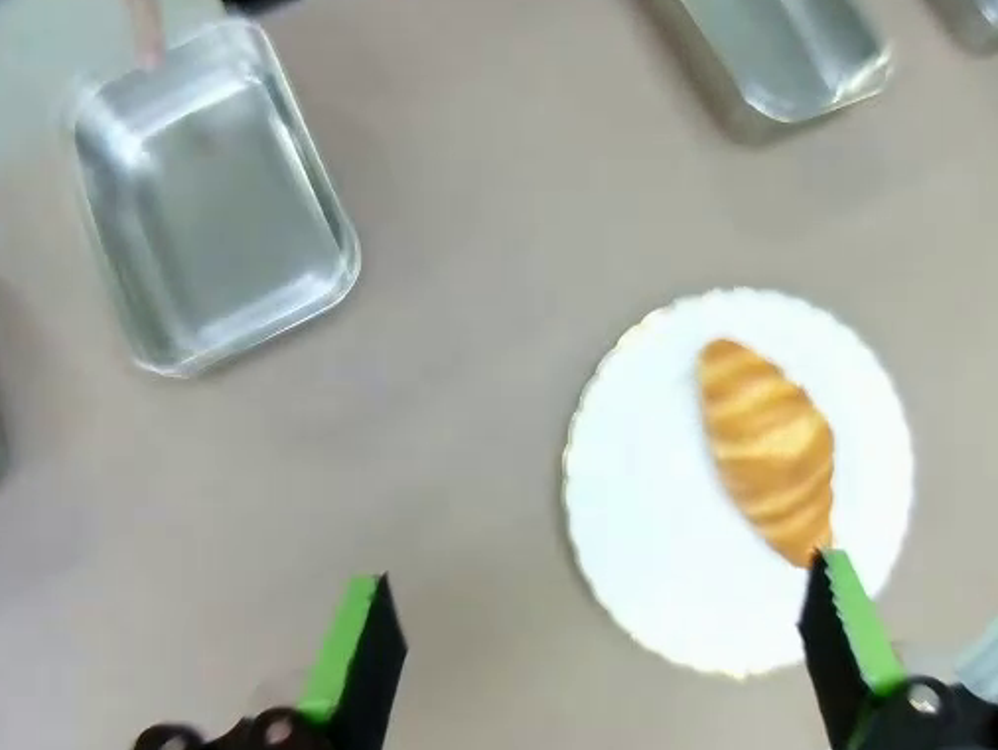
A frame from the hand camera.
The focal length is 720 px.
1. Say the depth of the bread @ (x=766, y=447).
37.1 cm
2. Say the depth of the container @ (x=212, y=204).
38.0 cm
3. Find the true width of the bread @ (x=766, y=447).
6.8 cm
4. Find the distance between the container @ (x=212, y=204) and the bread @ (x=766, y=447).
34.4 cm
